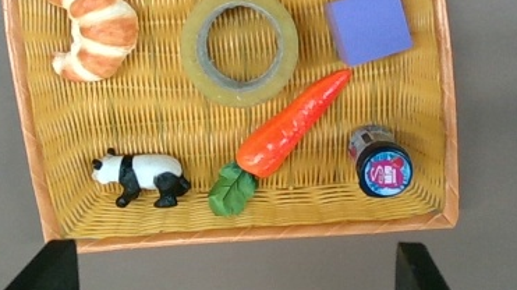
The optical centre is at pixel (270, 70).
**Question:** Give the tape's location relative to the fingertip point as (x, y, z) in centimeters; axes follow the camera with x right, y down, z forward.
**Answer:** (-3.6, -4.5, 33.9)

